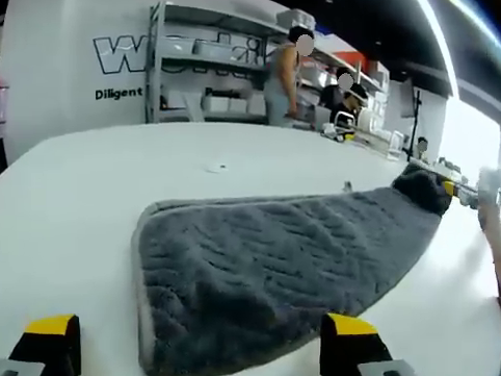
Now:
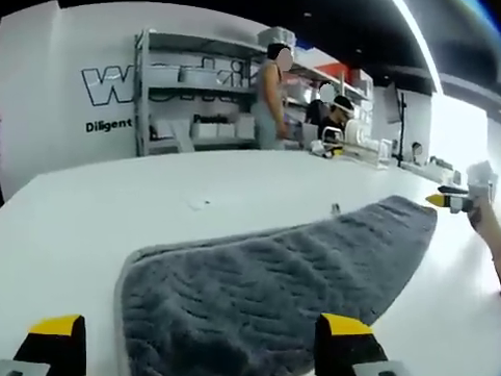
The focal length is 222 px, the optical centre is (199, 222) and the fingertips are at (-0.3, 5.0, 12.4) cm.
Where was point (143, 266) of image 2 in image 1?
[161, 218]
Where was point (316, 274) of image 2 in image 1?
[333, 240]
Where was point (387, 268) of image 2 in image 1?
[397, 246]
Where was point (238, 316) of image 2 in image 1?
[262, 270]
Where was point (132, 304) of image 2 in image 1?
[152, 253]
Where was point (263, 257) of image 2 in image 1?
[282, 219]
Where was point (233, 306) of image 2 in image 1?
[255, 261]
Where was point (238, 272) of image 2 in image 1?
[258, 229]
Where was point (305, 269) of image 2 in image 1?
[323, 234]
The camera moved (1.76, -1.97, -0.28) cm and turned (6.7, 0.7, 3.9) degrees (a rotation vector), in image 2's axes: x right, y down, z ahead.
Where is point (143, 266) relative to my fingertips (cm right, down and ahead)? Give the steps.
In image 1: (161, 218)
Lens distortion: too large to triangulate
Depth by eye ≈ 20.7 cm
Right of the camera ≈ -5.4 cm
Down from the camera ≈ 4.2 cm
Offset = (right, down, depth) − fingertips = (-5.4, 4.2, 20.7) − (-0.3, 5.0, 12.4) = (-5.1, -0.8, 8.3) cm
Between the fingers? no
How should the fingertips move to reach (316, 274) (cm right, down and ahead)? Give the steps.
In image 1: (333, 240)
Lens distortion: too large to triangulate
Depth by eye ≈ 19.2 cm
Right of the camera ≈ 11.5 cm
Down from the camera ≈ 5.1 cm
Offset = (right, down, depth) − fingertips = (11.5, 5.1, 19.2) − (-0.3, 5.0, 12.4) = (11.8, 0.1, 6.8) cm
Between the fingers? no
